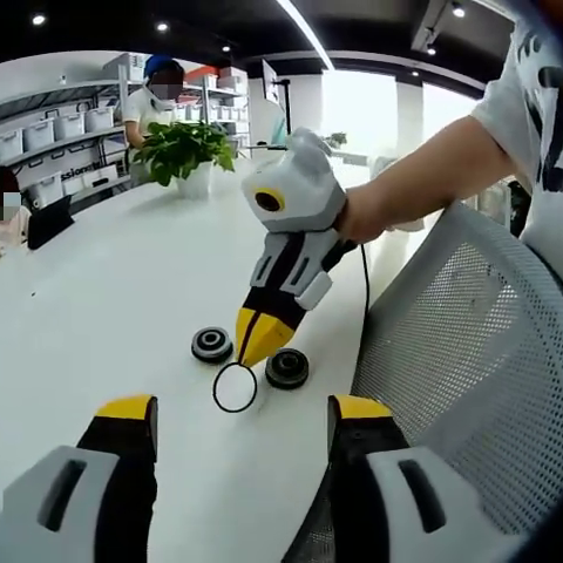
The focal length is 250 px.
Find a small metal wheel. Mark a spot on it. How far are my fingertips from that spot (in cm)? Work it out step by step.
Where the fingertips would meet: at (260, 402), depth ≈ 11.6 cm
Small metal wheel: at (211, 343), depth ≈ 25.5 cm
Ahead = object depth - fingertip depth = 25.5 - 11.6 = 13.9 cm
Right of the fingertips ≈ -4.8 cm
Down from the fingertips ≈ 0.1 cm
Straight-line distance = √(ahead² + right² + down²) = √(13.9² + (-4.8)² + 0.1²) = 14.7 cm
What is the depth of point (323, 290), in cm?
19.3
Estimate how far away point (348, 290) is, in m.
0.35
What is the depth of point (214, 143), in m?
0.72
